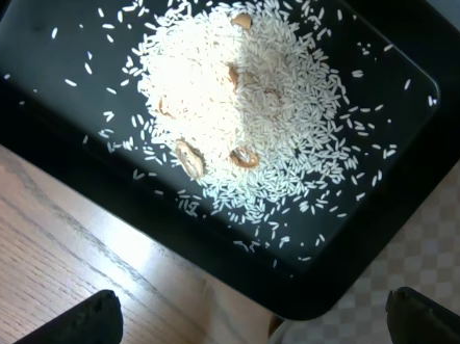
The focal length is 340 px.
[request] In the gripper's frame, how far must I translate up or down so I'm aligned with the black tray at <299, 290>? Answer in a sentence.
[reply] Go 96 mm down.
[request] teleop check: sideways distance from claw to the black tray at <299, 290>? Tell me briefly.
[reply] 33 mm right, more or less.
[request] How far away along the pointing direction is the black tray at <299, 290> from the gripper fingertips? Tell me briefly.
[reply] Around 110 mm forward.
